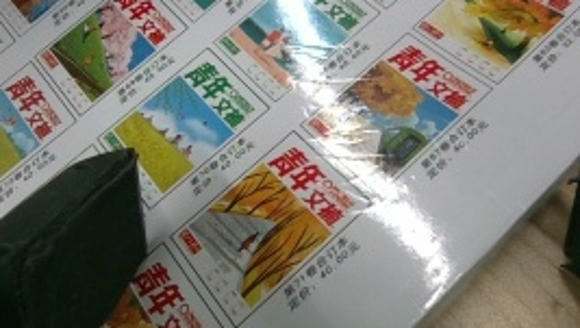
<question>How far is point (20, 96) from me, looking through this camera in cm? Tell me briefly.</question>
<answer>Roughly 11.4 centimeters from the viewpoint.</answer>
<question>distance camera point (402, 211)
(Unit: cm) Tell me briefly.</question>
<answer>Its depth is about 8.6 centimeters.</answer>
<question>How far away does point (248, 137) sit from the point where this was shot in cm? Tell me briefly.</question>
<answer>9.7 centimeters.</answer>
<question>What is the direct line distance between point (20, 96) and point (339, 266) in cm? Tell me briefly.</question>
<answer>About 8.6 centimeters.</answer>
<question>From this vantage point, how far off is point (339, 266) in cm? Tell me briefly.</question>
<answer>Depth: 8.5 centimeters.</answer>
